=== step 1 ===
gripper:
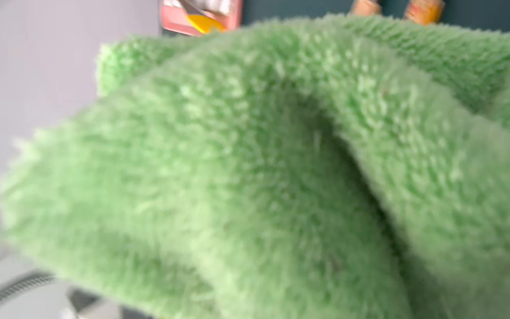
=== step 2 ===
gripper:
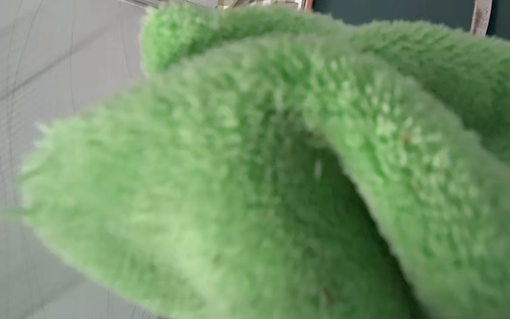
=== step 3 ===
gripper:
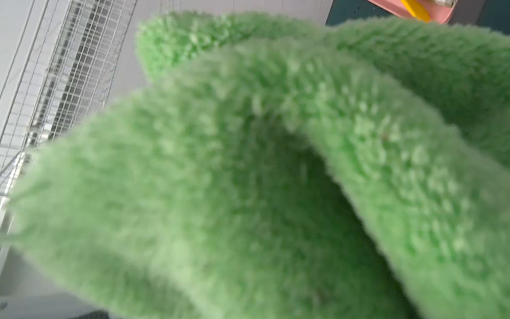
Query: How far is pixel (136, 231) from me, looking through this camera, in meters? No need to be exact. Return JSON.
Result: {"answer_m": 0.06}
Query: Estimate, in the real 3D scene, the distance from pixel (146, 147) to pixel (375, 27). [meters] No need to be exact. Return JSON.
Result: {"answer_m": 0.05}
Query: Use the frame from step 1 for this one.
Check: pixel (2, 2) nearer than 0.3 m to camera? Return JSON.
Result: {"answer": false}
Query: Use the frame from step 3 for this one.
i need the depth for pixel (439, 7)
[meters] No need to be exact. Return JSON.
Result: {"answer_m": 0.38}
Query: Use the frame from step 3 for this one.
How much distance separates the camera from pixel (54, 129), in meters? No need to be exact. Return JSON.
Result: {"answer_m": 0.66}
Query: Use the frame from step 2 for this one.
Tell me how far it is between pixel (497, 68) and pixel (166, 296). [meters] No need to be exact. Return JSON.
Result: {"answer_m": 0.08}
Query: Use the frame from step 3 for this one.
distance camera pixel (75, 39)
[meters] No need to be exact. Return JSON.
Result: {"answer_m": 0.63}
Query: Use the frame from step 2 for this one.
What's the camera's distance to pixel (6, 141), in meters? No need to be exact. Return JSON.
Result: {"answer_m": 0.69}
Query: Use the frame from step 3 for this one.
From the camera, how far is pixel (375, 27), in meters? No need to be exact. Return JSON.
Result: {"answer_m": 0.07}
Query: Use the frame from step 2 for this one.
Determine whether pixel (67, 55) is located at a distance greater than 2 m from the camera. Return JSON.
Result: {"answer": false}
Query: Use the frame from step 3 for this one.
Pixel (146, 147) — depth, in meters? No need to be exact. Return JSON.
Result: {"answer_m": 0.06}
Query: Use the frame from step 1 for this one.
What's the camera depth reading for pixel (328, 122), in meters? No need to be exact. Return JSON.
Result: {"answer_m": 0.06}
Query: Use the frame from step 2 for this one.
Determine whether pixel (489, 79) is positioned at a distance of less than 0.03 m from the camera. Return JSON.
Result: {"answer": false}
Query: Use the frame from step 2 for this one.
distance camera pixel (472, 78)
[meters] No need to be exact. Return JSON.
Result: {"answer_m": 0.06}
